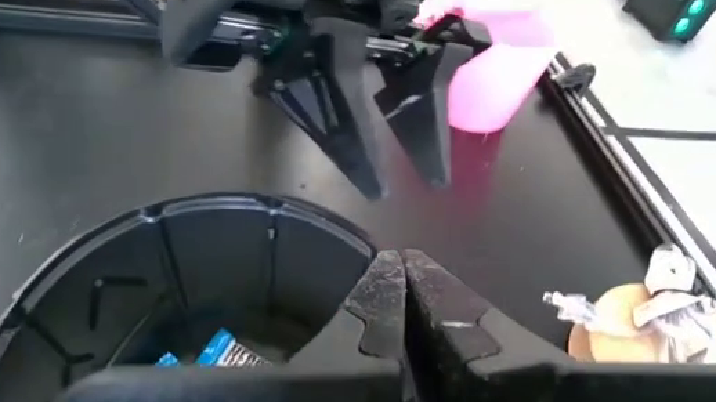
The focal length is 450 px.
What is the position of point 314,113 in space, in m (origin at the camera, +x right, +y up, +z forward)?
(-0.021, 0.041, 0.211)

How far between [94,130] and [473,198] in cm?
37.5

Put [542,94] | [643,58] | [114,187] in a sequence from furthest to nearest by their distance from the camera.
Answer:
[643,58] → [542,94] → [114,187]

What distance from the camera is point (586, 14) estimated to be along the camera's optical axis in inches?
116.62

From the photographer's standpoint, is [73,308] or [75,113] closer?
[73,308]

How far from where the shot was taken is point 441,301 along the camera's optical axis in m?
0.078

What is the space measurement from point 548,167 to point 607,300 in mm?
192

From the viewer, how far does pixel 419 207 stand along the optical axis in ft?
1.404

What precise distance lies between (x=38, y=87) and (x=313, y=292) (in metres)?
0.390

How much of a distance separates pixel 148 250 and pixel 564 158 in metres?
0.456

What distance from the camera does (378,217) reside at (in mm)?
411

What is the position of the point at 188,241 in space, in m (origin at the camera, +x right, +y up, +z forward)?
(-0.093, -0.022, 0.244)

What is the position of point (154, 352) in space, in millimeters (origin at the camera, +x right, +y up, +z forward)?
(-123, -91, 266)

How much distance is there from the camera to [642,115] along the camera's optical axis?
7.319 feet

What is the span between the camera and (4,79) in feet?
1.480

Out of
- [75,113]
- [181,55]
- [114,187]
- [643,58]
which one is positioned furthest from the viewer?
[643,58]

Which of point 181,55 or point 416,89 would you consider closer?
point 181,55

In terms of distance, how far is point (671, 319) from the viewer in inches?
12.42

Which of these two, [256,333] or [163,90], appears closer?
[256,333]

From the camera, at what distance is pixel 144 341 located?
0.256 metres

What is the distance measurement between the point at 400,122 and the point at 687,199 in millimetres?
2085

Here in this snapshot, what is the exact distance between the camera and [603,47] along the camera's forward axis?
8.766 ft

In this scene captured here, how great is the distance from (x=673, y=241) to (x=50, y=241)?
1.791 feet
